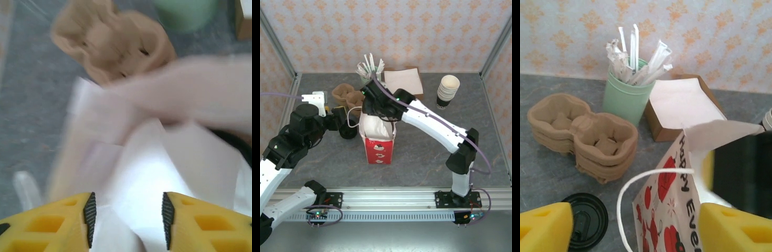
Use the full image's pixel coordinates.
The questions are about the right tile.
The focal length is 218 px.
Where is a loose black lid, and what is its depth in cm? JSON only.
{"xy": [582, 221], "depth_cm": 36.1}
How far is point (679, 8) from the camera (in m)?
0.555
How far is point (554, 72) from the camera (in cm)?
64.3
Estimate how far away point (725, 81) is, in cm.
79.0
